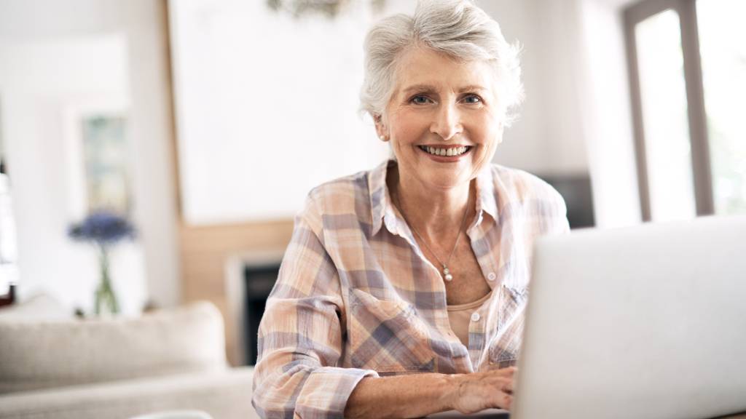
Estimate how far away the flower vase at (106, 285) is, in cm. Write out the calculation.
Edge pixels: (104, 245), (104, 313)
Real span ≈ 33.7 cm
Apparent span = 313 - 245 = 68 px
Focal length ≈ 690 px
Distance = focal length × real span / apparent span = 690 × 33.7 / 68 = 342.0 cm
